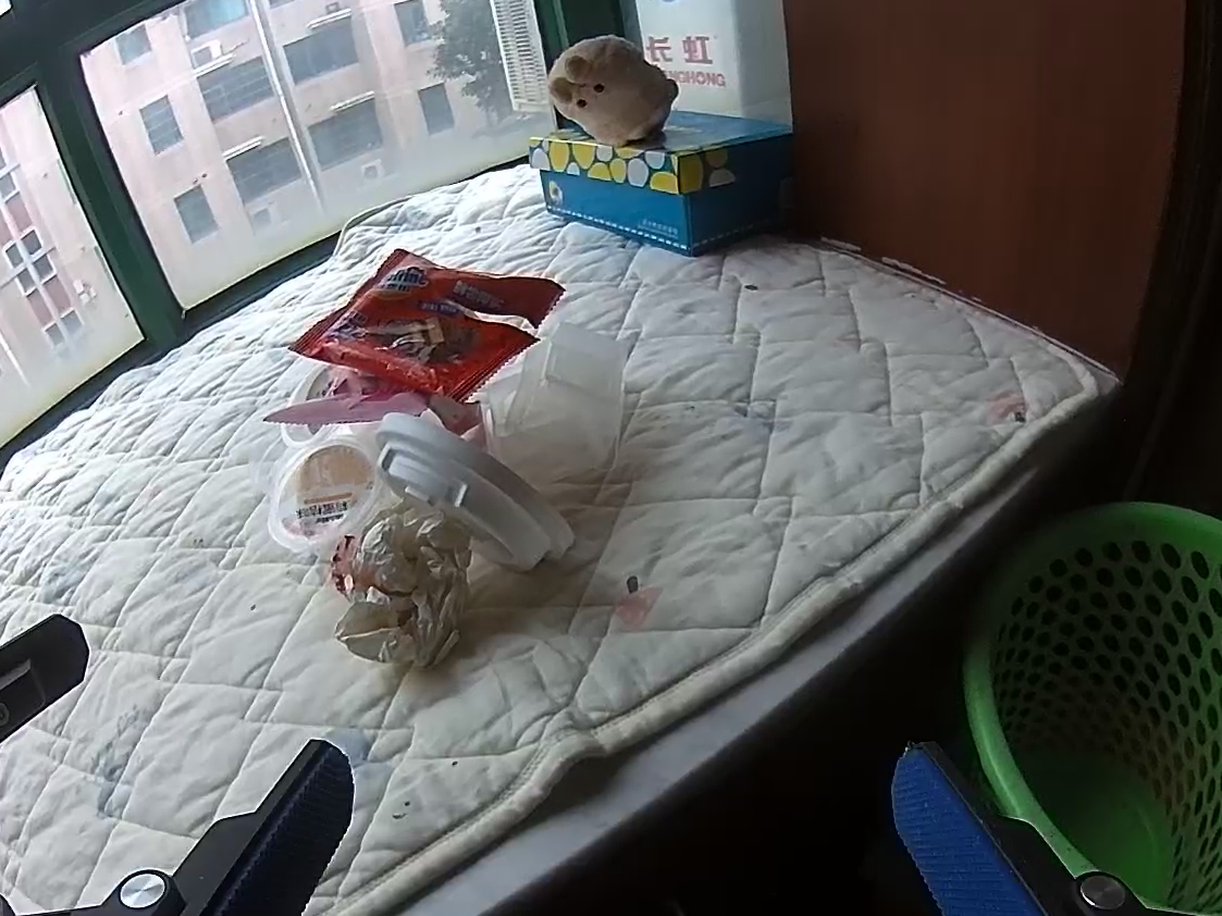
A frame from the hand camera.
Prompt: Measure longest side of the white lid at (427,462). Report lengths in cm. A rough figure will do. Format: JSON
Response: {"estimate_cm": 9}

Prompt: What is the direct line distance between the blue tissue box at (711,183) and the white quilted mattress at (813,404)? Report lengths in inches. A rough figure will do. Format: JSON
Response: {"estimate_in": 9}

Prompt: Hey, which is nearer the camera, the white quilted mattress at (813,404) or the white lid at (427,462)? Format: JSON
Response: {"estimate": "white lid"}

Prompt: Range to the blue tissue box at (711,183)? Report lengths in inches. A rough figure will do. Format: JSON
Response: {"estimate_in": 18}

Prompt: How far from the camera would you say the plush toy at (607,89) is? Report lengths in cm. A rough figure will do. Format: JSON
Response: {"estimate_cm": 41}

